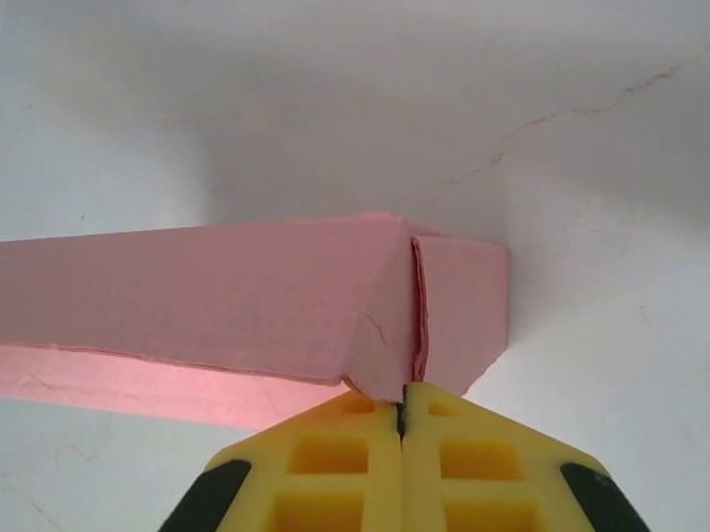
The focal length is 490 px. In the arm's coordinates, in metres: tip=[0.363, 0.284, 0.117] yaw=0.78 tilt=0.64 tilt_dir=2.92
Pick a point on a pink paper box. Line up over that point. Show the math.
Pink paper box: pixel (243, 325)
Where the gripper would land: (459, 367)
Gap right in the image ~ -0.023 m
Gap up in the image ~ 0.017 m
Image right, in the arm's axes = (cos(yaw), sin(yaw)) = (cos(0.78), sin(0.78)) = (0.711, 0.703)
Image up, in the arm's axes = (-sin(yaw), cos(yaw)) = (-0.703, 0.711)
Move = gap right * image right + gap up * image up = -0.023 * (0.711, 0.703) + 0.017 * (-0.703, 0.711) = (-0.028, -0.004) m
Goal = tip + move = (0.363, 0.284) + (-0.028, -0.004) = (0.335, 0.280) m
Distance to move = sqrt((-0.028)**2 + (-0.004)**2) = 0.028 m
Lined up to begin with (within 0.02 m)? 0.028 >= 0.02, so no
